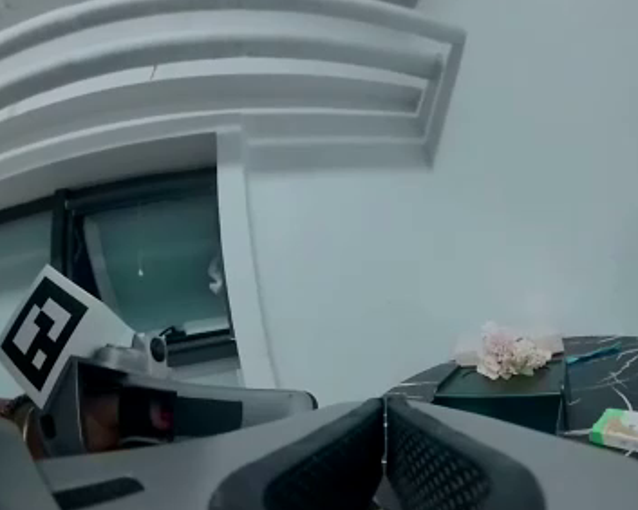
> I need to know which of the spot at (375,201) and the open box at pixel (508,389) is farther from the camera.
the spot at (375,201)
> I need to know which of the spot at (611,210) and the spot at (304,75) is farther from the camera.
the spot at (304,75)
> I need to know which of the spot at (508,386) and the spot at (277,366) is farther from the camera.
the spot at (277,366)
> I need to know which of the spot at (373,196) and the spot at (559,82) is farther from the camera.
the spot at (373,196)
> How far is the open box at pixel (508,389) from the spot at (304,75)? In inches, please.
roughly 54.3 inches
